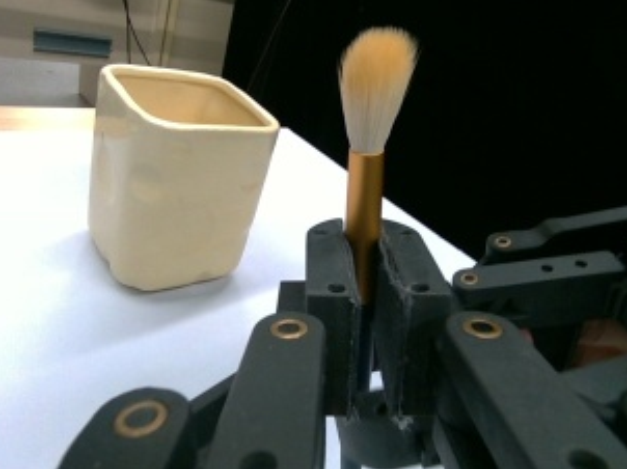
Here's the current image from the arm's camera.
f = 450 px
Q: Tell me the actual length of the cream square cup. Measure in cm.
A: 13.3 cm
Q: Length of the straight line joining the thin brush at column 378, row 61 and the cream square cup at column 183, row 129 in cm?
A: 14.4 cm
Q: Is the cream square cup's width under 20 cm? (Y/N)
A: Y
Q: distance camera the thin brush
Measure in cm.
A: 8.4 cm
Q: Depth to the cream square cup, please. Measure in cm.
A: 20.8 cm
